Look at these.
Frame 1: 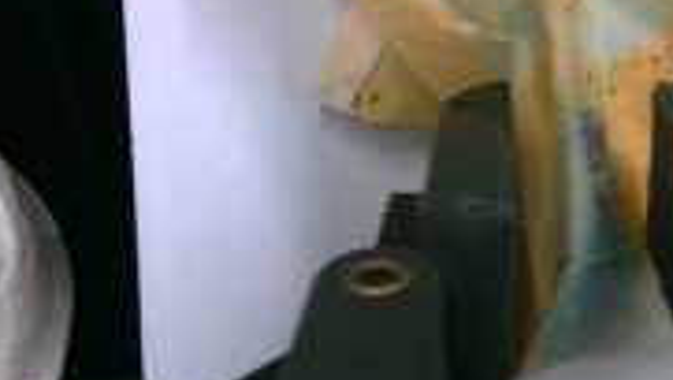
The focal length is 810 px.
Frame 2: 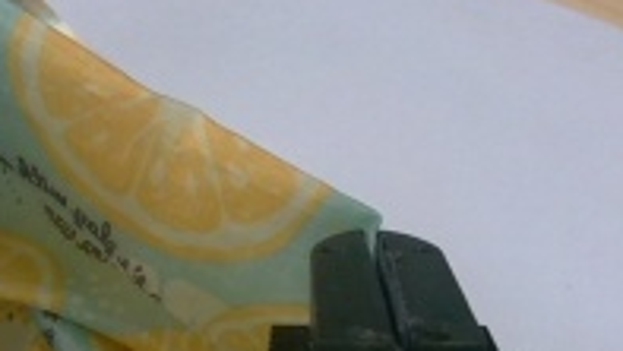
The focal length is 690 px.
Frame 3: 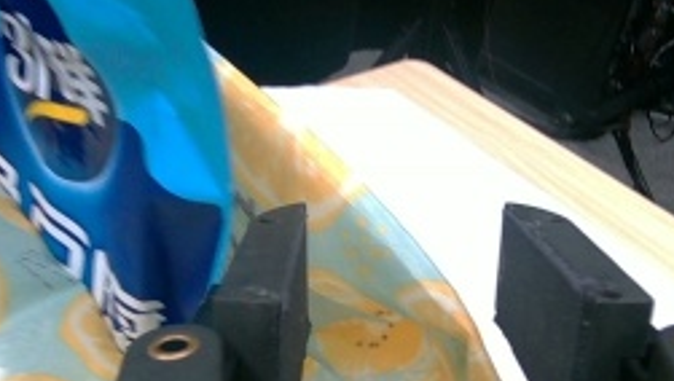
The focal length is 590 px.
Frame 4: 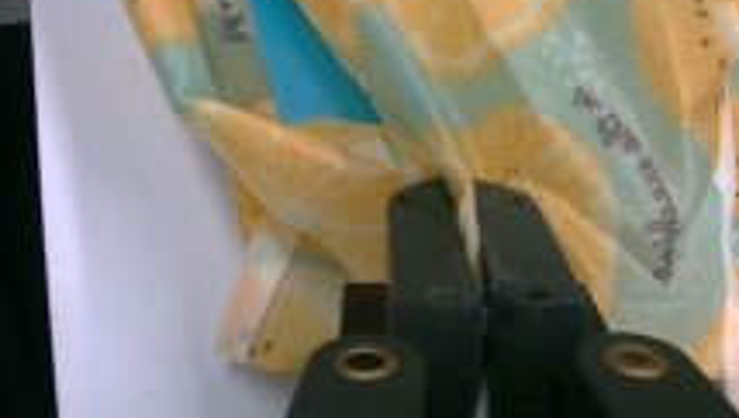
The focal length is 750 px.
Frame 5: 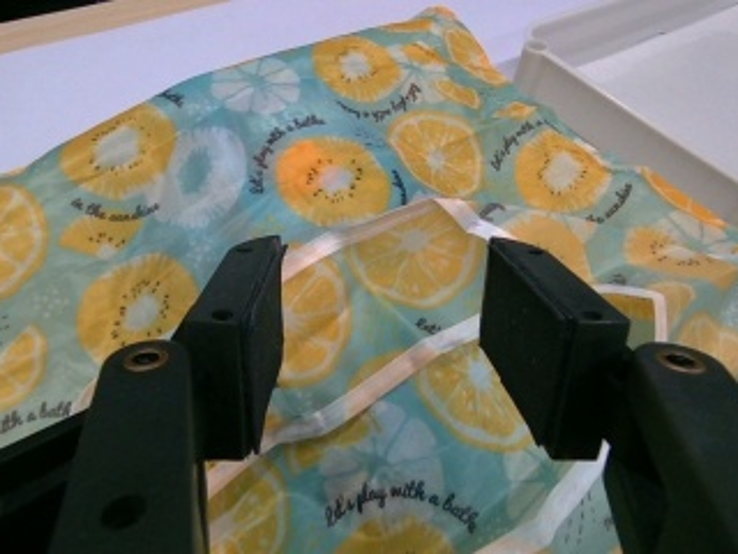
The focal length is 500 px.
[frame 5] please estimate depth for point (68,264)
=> I'd say 195 millimetres.
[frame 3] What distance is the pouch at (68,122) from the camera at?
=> About 175 millimetres.
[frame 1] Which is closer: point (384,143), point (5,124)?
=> It looks like point (384,143) is nearer.
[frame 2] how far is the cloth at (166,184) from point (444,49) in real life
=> Best guess: 238 millimetres.
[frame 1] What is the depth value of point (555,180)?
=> Maybe 91 millimetres.
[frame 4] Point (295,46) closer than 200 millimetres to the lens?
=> yes
